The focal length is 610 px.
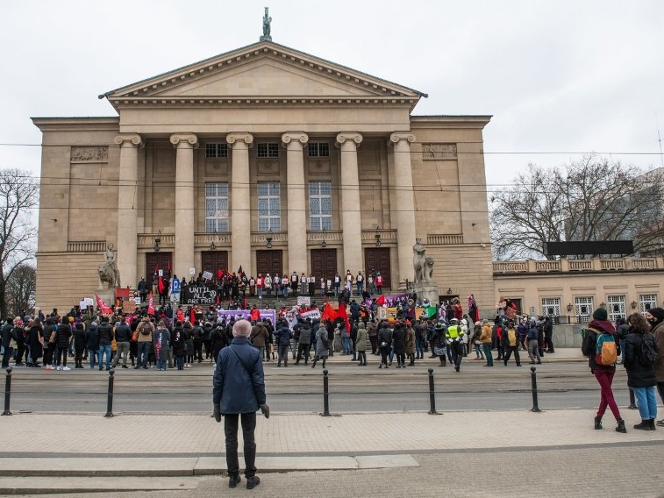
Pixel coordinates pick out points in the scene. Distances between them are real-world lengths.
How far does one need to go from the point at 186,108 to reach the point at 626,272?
1298 inches

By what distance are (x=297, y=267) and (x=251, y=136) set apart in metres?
9.68

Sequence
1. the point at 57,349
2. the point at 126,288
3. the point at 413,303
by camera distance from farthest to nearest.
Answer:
1. the point at 126,288
2. the point at 413,303
3. the point at 57,349

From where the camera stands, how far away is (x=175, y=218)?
41241mm

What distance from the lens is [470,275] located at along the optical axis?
43825 mm

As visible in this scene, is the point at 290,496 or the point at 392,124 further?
the point at 392,124

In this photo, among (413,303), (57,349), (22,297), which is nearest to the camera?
(57,349)

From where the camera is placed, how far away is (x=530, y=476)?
7149mm

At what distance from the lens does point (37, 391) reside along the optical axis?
49.3ft

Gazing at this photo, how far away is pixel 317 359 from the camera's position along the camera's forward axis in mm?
20737

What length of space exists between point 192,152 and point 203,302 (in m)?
13.0

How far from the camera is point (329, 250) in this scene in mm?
43627

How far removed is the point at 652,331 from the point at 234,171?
3389 cm

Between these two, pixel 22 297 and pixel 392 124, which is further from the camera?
pixel 22 297

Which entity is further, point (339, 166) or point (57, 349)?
point (339, 166)

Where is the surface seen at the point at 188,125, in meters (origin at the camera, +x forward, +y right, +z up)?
(41.71, -9.84, 8.44)

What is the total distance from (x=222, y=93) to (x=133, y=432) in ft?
115

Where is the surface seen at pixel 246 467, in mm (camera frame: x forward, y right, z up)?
(6994, -987, -2512)

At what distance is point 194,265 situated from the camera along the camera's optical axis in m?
41.7

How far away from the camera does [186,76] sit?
41613mm

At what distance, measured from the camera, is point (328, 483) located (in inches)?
273

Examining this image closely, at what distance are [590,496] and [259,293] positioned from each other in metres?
30.2

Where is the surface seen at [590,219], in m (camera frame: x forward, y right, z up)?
(54.29, 23.13, 2.63)
